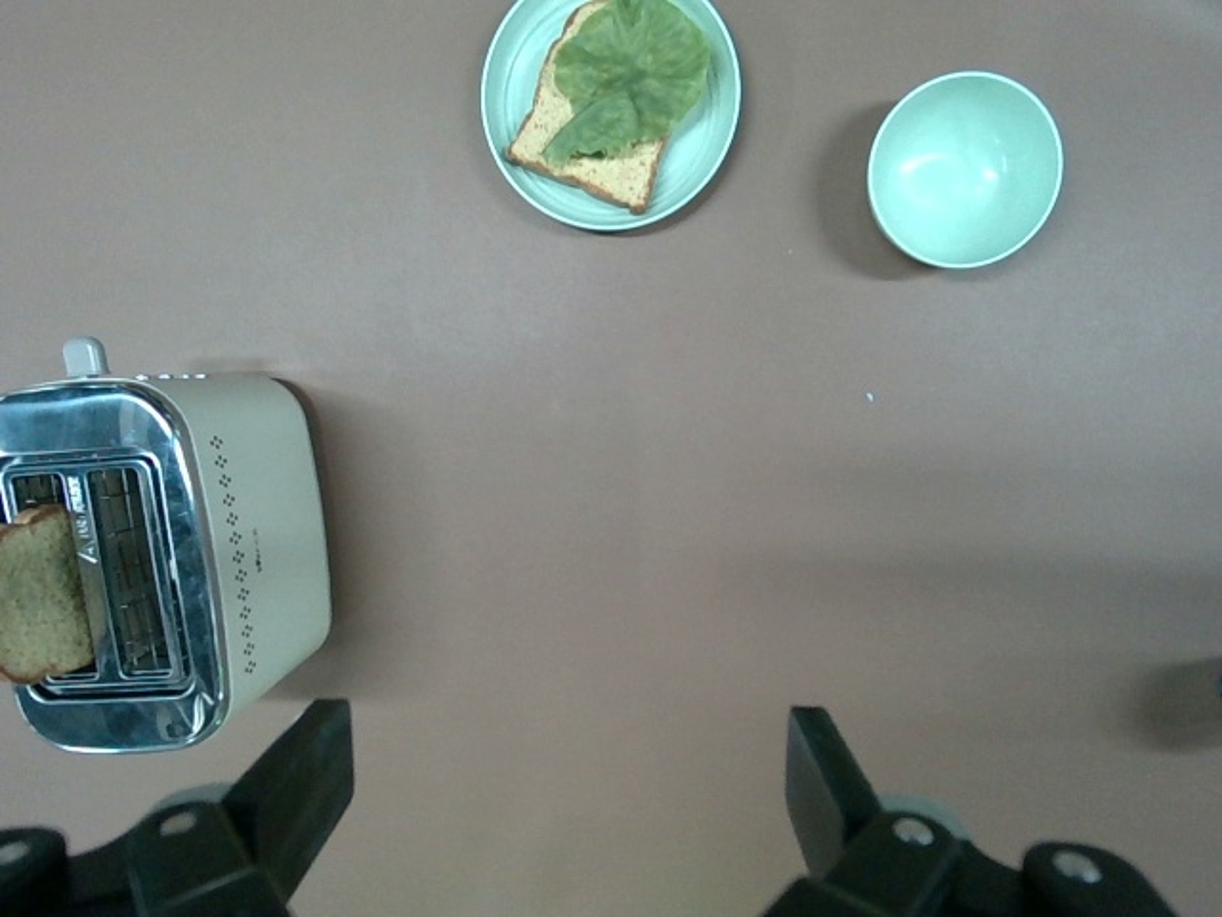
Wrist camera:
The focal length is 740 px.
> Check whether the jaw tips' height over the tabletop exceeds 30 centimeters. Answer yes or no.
yes
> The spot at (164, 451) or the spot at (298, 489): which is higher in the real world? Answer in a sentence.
The spot at (164, 451) is higher.
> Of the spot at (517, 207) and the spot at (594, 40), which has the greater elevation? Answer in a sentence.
It's the spot at (594, 40).
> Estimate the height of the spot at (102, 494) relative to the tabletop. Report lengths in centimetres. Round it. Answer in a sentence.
It's 17 centimeters up.
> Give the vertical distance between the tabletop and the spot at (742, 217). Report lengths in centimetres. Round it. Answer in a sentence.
Its height is 0 centimeters.
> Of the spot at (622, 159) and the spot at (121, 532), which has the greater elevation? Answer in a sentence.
It's the spot at (121, 532).
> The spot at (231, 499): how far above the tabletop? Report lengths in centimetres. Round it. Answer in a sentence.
Its height is 14 centimeters.
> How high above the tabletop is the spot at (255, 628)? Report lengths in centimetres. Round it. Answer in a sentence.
Its height is 13 centimeters.
